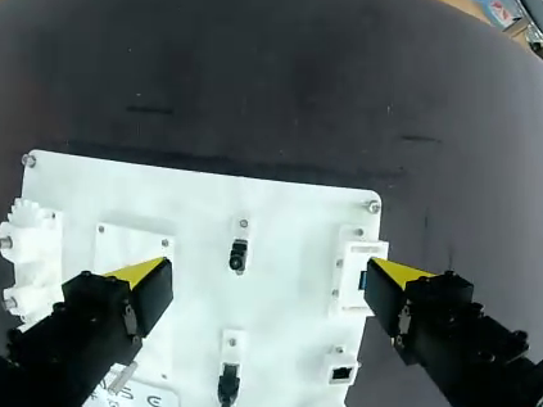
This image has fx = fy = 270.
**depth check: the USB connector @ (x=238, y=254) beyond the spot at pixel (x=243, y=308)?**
No

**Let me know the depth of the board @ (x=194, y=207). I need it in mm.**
174

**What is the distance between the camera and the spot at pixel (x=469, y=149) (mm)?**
196

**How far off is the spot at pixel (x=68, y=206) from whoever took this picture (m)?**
0.168

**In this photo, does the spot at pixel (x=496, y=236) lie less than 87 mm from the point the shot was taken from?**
No

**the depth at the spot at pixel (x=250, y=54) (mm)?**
185

